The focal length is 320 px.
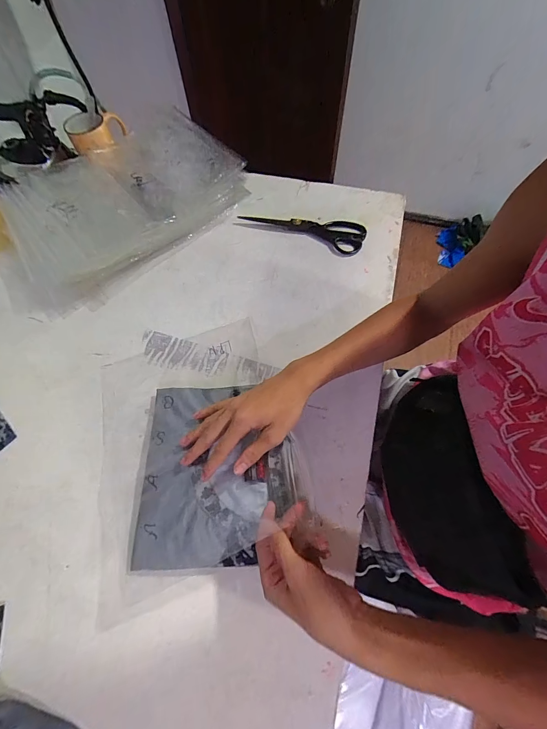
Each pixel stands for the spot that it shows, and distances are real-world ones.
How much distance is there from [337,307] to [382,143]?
1.12 meters

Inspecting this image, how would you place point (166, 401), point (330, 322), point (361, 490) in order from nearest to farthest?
point (361, 490) → point (166, 401) → point (330, 322)

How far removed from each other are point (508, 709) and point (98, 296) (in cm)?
71.2

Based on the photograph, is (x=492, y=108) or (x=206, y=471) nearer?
(x=206, y=471)

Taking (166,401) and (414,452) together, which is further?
(166,401)

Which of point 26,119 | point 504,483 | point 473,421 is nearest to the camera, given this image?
point 504,483

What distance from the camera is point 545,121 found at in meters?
1.30

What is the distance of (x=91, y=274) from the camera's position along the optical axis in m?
0.56

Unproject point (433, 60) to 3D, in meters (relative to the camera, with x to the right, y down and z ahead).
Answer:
(0.542, -1.033, 1.102)

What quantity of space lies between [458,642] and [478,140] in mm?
1725

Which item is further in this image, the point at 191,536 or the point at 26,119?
the point at 26,119

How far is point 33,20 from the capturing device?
66.6 cm

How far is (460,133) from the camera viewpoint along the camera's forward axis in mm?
1326

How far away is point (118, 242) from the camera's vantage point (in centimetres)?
56.7

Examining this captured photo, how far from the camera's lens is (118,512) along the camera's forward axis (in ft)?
1.38

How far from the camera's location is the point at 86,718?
1.112ft

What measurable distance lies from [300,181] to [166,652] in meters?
0.80

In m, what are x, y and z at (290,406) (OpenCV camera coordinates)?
(0.020, 0.049, 0.375)

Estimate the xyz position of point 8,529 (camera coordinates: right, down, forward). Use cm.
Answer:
(-34.4, 21.5, 42.2)

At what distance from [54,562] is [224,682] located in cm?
24.6

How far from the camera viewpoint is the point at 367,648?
26.7 cm

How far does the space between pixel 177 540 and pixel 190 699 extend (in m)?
0.15

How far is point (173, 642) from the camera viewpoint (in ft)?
1.20
